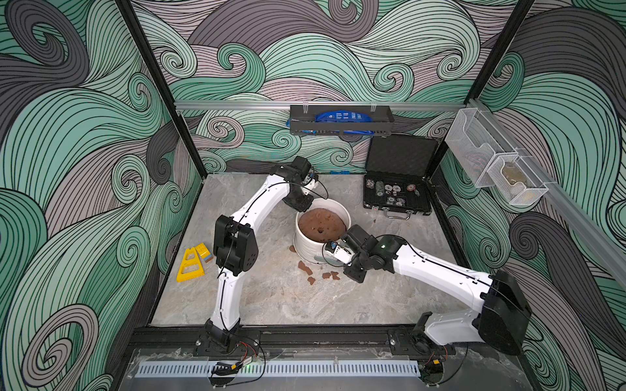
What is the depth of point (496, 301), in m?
0.408
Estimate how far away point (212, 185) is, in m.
1.189
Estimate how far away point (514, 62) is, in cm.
76.5
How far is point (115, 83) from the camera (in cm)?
70.3
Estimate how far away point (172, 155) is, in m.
1.001
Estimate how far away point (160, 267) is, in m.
0.915
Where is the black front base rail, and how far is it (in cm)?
(177, 336), 77.2 cm
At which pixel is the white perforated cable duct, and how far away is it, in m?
(143, 368), 0.703 m
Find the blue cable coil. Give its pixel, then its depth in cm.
(340, 117), 93.9 cm
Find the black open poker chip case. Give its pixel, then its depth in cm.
(397, 164), 115.2 cm
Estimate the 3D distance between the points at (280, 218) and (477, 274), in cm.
74.7
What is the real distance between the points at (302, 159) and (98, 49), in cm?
62.8
